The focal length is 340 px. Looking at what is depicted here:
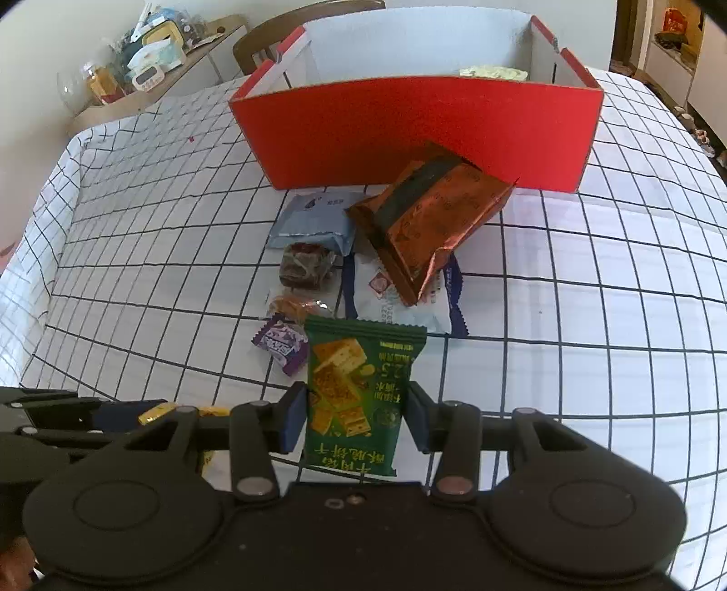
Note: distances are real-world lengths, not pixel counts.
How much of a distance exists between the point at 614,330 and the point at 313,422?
0.20 metres

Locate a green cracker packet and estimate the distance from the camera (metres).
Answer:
(359, 391), 0.132 metres

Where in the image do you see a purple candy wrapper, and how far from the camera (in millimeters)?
[282, 346], 218 millimeters

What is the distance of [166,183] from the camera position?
14.74 inches

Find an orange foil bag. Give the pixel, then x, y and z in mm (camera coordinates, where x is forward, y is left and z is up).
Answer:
(432, 227), at (193, -44, 48)

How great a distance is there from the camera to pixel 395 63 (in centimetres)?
33.5

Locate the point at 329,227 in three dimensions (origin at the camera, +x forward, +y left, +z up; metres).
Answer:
(0.242, 0.021, 0.060)

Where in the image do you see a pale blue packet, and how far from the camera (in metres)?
(314, 218), 0.253 metres

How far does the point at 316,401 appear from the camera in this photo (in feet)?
0.44

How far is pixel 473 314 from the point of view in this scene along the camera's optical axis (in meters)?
0.21

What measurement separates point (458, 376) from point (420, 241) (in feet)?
0.28

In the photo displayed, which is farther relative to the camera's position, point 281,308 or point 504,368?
point 281,308

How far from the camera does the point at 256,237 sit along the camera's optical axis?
0.28 m

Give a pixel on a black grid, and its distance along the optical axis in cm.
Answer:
[136,255], 32.1 cm

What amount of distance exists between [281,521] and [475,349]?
0.579ft

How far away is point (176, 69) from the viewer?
0.63 m

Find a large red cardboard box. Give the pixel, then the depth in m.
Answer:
(409, 132), 0.220 m

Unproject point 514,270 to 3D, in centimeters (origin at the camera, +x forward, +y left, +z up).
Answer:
(22.0, -11.0, 2.8)

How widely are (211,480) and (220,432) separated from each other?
0.15m

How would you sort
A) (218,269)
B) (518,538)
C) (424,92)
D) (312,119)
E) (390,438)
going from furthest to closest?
(218,269) > (312,119) > (424,92) > (390,438) > (518,538)

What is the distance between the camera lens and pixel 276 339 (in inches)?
8.68

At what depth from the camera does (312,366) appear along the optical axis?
0.13 metres
